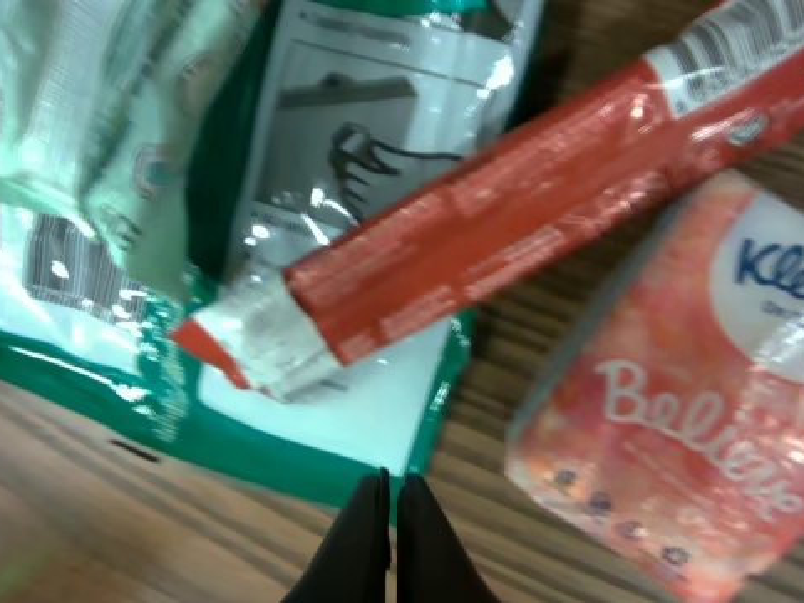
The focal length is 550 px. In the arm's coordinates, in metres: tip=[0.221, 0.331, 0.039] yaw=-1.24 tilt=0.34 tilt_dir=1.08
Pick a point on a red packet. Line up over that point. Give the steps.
Red packet: at (734, 391)
Where the gripper would land: (433, 408)
Gap right in the image ≈ 0.059 m
Gap up in the image ≈ 0.018 m
Image right, in the arm's axes = (cos(yaw), sin(yaw)) = (cos(-1.24), sin(-1.24)) = (0.325, -0.946)
Image up, in the arm's axes = (-sin(yaw), cos(yaw)) = (0.946, 0.325)
Move = gap right * image right + gap up * image up = 0.059 * (0.325, -0.946) + 0.018 * (0.946, 0.325) = (0.036, -0.050) m
Target = tip + move = (0.221, 0.331) + (0.036, -0.050) = (0.257, 0.281) m
Length of the move = sqrt(0.036^2 + (-0.050)^2) = 0.062 m
Already lined up (within 0.02 m)? 0.062 >= 0.02, so no
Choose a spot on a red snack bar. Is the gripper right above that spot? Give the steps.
Red snack bar: at (771, 64)
Where the gripper would land: (433, 408)
Gap right in the image ≈ 0.063 m
Gap up in the image ≈ 0.077 m
Image right, in the arm's axes = (cos(yaw), sin(yaw)) = (cos(-1.24), sin(-1.24)) = (0.325, -0.946)
Image up, in the arm's axes = (-sin(yaw), cos(yaw)) = (0.946, 0.325)
Move = gap right * image right + gap up * image up = 0.063 * (0.325, -0.946) + 0.077 * (0.946, 0.325) = (0.093, -0.035) m
Target = tip + move = (0.221, 0.331) + (0.093, -0.035) = (0.314, 0.296) m
Length of the move = sqrt(0.093^2 + (-0.035)^2) = 0.099 m
Lined up (within 0.02 m)? 0.099 >= 0.02, so no
